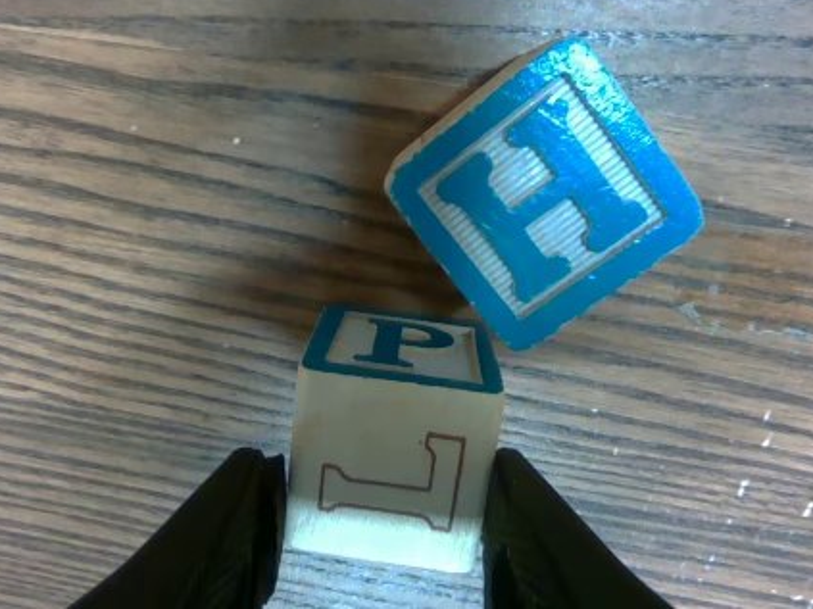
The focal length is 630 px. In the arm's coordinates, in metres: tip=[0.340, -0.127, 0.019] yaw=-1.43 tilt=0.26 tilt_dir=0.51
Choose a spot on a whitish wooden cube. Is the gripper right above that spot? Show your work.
Whitish wooden cube: at (400, 390)
Spot straight below the gripper: (355, 485)
Error right in the image ≈ 0.006 m
Error up in the image ≈ 0.017 m
Image right, in the arm's axes = (cos(yaw), sin(yaw)) = (cos(-1.43), sin(-1.43)) = (0.140, -0.990)
Image up, in the arm's axes = (-sin(yaw), cos(yaw)) = (0.990, 0.140)
Move = error right × image right + error up × image up = 0.006 × (0.140, -0.990) + 0.017 × (0.990, 0.140) = (0.018, -0.004) m
Goal = tip + move = (0.340, -0.127) + (0.018, -0.004) = (0.358, -0.131) m
Distance to move = √(0.018² + (-0.004)²) = 0.018 m
Lined up (within 0.02 m)? 0.018 < 0.02, so yes
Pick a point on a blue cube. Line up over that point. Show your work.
Blue cube: at (544, 198)
Spot straight below the gripper: (355, 485)
Error right in the image ≈ 0.024 m
Error up in the image ≈ 0.045 m
Image right, in the arm's axes = (cos(yaw), sin(yaw)) = (cos(-1.43), sin(-1.43)) = (0.140, -0.990)
Image up, in the arm's axes = (-sin(yaw), cos(yaw)) = (0.990, 0.140)
Move = error right × image right + error up × image up = 0.024 × (0.140, -0.990) + 0.045 × (0.990, 0.140) = (0.048, -0.017) m
Goal = tip + move = (0.340, -0.127) + (0.048, -0.017) = (0.388, -0.144) m
Distance to move = √(0.048² + (-0.017)²) = 0.051 m
Already lined up (within 0.02 m)? 0.051 ≥ 0.02, so no
